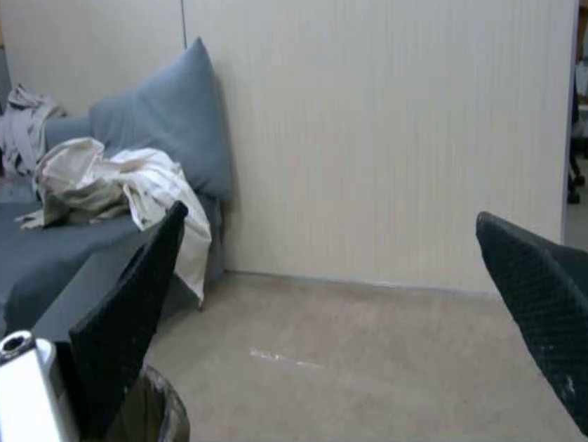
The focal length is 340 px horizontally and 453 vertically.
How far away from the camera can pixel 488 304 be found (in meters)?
0.991

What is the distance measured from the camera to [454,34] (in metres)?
0.964

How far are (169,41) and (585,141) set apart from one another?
10.185 feet

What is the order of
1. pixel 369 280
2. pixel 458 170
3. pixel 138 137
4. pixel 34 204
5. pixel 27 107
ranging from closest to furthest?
pixel 458 170
pixel 369 280
pixel 138 137
pixel 34 204
pixel 27 107

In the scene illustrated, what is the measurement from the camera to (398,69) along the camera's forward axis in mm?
1037

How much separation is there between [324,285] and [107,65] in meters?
1.195

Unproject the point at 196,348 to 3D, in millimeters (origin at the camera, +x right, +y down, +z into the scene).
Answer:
(-276, 271, 979)

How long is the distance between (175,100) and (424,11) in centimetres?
83.4

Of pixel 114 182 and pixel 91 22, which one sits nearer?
pixel 114 182

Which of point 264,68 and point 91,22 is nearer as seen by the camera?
point 264,68

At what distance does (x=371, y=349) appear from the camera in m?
0.879

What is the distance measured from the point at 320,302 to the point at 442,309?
37.5 cm

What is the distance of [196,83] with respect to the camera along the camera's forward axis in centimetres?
120.4

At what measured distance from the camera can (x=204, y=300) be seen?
1223 mm

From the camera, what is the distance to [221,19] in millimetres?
1241

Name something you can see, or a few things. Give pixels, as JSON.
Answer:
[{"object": "trash can", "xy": [158, 411]}]

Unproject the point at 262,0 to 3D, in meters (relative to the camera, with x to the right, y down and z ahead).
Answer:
(-0.108, -0.560, 1.172)

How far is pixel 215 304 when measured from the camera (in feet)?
3.917
